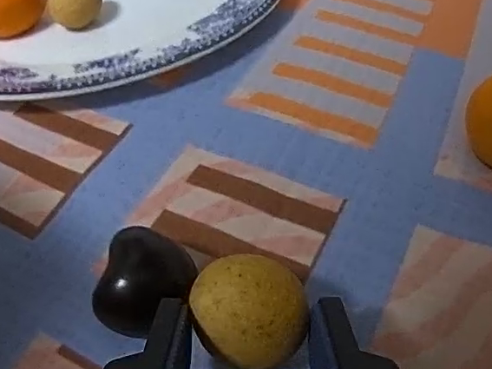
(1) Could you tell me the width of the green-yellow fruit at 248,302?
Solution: 2.5 centimetres
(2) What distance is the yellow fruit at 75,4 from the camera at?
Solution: 23.4 centimetres
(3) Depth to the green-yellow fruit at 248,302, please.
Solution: 11.0 centimetres
